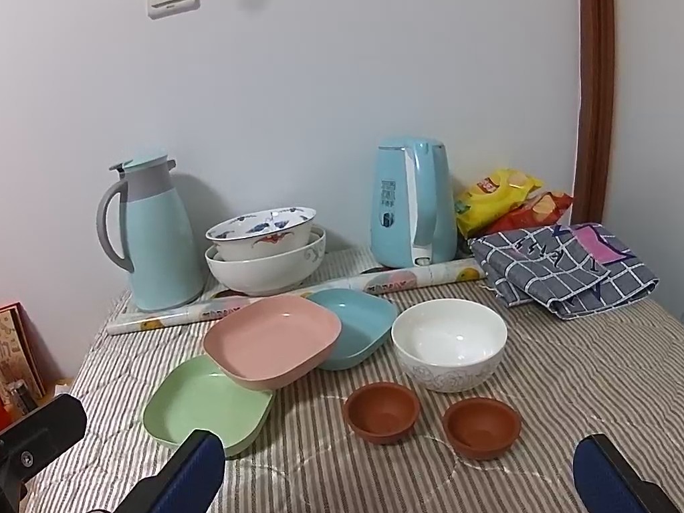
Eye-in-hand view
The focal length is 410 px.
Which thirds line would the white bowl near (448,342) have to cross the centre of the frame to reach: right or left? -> left
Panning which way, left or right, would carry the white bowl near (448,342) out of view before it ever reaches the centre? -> left
